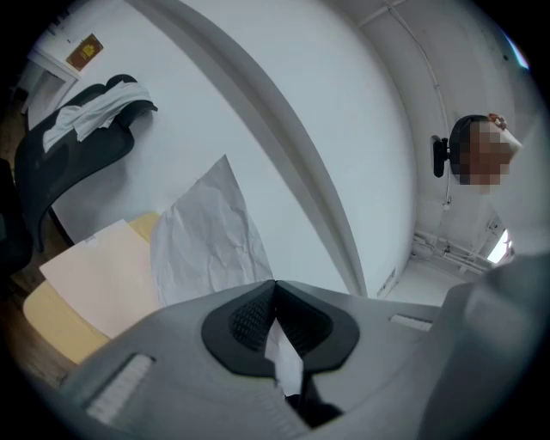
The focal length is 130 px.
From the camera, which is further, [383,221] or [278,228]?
[383,221]

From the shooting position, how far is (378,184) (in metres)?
0.874

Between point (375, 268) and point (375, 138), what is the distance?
138.1 cm

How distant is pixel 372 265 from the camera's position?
1191 mm

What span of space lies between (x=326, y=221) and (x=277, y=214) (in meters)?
0.433

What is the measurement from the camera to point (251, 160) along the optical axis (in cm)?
64.0

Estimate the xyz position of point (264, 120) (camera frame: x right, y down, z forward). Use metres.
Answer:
(-0.057, -0.523, 0.606)

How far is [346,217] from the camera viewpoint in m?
0.784

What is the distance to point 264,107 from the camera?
585 millimetres

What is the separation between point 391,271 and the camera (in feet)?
5.714

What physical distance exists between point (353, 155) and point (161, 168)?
1.059 m

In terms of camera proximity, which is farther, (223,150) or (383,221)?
(383,221)

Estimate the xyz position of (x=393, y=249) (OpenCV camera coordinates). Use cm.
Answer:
(165.8, 45.3, 142.5)

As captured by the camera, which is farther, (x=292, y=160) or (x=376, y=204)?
(x=376, y=204)

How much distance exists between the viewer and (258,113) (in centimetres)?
58.4

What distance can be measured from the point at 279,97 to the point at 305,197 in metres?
0.578

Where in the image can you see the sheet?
(206, 241)

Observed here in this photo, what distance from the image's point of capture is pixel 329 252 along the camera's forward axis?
1.073 metres
